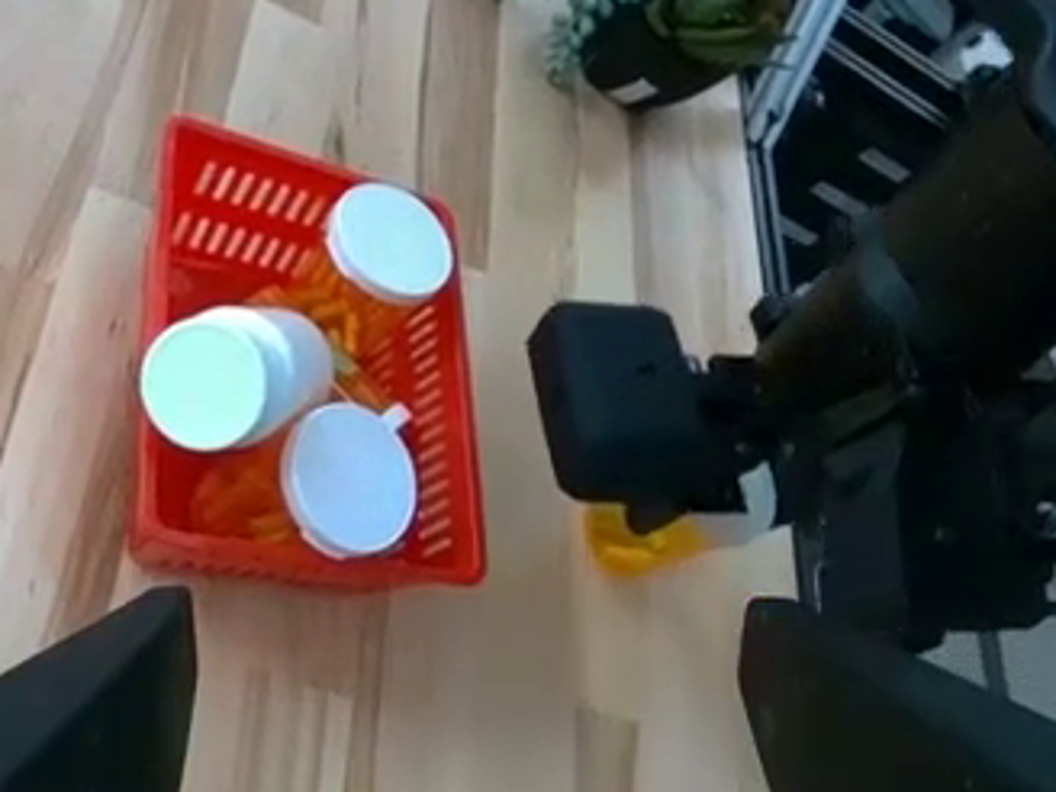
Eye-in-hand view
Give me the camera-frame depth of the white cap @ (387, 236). 35.5 cm
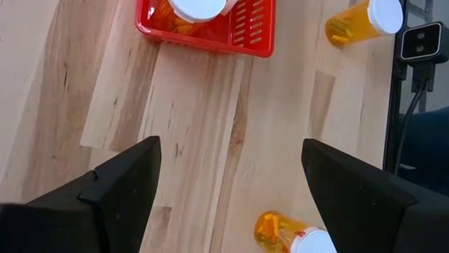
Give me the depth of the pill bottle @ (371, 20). 27.2 cm
